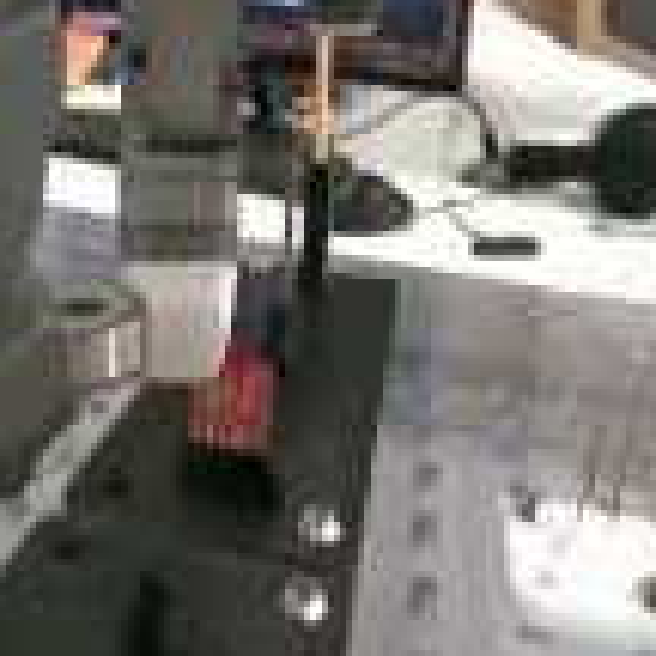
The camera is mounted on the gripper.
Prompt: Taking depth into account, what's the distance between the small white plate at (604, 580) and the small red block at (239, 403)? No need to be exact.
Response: 9 centimetres

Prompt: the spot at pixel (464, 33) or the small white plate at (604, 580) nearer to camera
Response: The small white plate at (604, 580)

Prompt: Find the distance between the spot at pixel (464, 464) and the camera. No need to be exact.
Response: 24 centimetres

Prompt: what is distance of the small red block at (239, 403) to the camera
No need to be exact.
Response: 20 centimetres

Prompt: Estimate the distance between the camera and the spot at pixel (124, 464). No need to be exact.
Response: 20 centimetres

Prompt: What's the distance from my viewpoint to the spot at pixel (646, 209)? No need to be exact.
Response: 93 centimetres

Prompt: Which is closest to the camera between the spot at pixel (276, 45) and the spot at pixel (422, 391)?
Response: The spot at pixel (422, 391)

